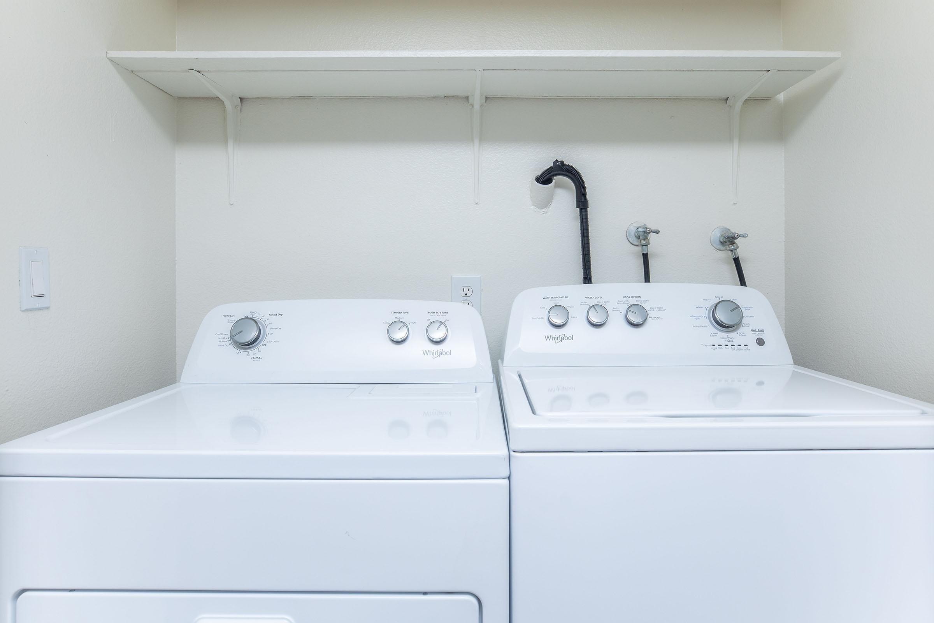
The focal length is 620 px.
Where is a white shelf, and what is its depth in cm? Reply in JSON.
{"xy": [477, 78], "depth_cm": 144.7}
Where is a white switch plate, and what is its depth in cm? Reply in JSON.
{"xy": [29, 277], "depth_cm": 112.2}
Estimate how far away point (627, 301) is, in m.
1.410
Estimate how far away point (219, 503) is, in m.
0.870
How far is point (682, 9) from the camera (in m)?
1.615
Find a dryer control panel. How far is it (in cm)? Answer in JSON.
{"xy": [341, 342], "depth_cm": 135.4}
